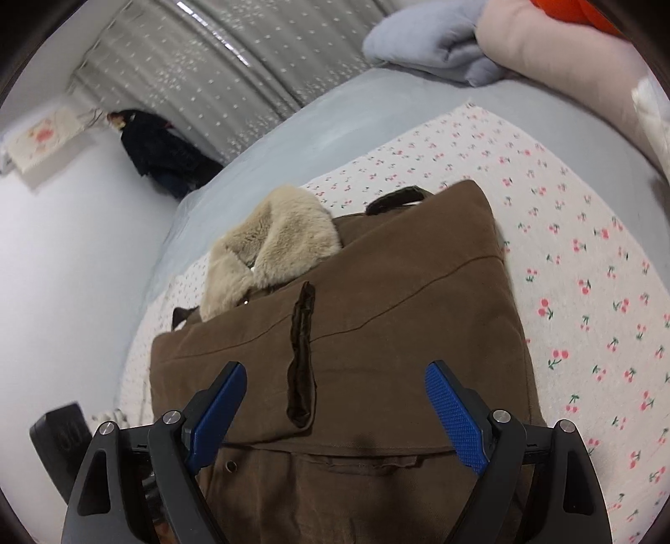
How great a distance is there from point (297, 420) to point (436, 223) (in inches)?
7.92

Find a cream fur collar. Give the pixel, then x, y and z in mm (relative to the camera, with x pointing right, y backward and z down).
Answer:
(268, 247), at (-88, -324, -60)

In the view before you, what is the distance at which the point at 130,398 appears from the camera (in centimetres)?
50.4

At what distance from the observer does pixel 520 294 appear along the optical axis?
6.65 inches

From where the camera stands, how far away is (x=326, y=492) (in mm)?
152

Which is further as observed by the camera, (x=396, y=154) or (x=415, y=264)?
(x=396, y=154)

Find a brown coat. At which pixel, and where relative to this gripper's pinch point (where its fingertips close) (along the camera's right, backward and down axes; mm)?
(376, 334), offset (30, -68, -5)

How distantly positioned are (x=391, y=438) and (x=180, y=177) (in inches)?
91.23

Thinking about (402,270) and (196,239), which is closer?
(402,270)

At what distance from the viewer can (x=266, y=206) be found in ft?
1.252

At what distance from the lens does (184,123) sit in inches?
62.20

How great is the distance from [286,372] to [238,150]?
226.7 centimetres

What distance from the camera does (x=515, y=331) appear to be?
135 mm

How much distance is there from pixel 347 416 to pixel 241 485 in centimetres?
14.1

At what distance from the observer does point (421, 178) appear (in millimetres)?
309

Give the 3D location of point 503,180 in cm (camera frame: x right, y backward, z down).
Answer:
(19.1, -23.1, -13.0)

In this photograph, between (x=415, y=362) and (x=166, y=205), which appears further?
(x=166, y=205)

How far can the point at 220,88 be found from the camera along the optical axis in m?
1.442

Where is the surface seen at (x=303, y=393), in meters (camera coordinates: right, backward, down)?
(-0.027, -0.202, 0.083)
